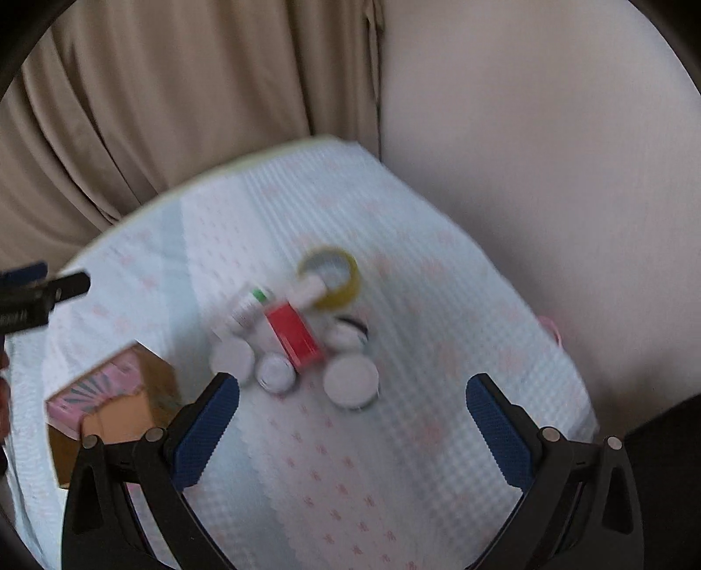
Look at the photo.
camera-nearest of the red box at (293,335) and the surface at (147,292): The red box at (293,335).
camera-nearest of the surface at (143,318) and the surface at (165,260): The surface at (143,318).
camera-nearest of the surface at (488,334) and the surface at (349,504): The surface at (349,504).
